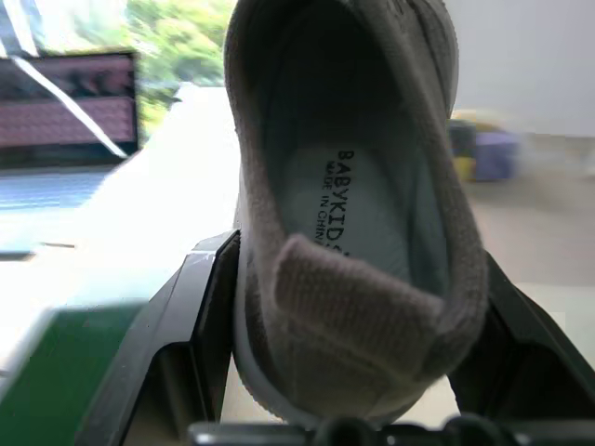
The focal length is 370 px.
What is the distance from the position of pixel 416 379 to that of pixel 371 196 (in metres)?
0.059

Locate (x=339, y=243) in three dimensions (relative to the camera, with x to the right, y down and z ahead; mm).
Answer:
(12, 5, 99)

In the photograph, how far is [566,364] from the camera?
0.189ft

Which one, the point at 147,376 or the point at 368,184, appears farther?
the point at 368,184

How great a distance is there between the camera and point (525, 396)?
6.4cm

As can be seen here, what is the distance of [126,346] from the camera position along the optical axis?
61 millimetres

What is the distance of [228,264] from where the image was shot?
0.080 meters

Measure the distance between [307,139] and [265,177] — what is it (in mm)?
46

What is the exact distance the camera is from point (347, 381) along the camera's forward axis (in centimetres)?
6.0

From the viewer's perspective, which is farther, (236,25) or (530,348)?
(236,25)

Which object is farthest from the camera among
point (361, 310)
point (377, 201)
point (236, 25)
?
point (377, 201)

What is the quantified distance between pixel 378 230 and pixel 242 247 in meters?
0.038

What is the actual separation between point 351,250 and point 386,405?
4.0 centimetres

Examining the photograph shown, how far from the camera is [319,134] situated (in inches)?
4.76

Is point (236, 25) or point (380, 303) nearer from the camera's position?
point (380, 303)

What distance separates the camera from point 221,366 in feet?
0.235

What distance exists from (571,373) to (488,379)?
0.046ft

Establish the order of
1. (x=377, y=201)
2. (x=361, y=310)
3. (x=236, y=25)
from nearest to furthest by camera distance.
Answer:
(x=361, y=310)
(x=236, y=25)
(x=377, y=201)

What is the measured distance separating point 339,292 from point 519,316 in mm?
36

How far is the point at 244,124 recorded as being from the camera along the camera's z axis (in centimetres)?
9.1

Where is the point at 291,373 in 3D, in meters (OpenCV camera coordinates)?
(-0.001, 0.026, 0.062)

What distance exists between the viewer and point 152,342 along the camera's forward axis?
2.36 inches

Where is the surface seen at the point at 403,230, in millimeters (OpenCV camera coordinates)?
(27, 2, 93)
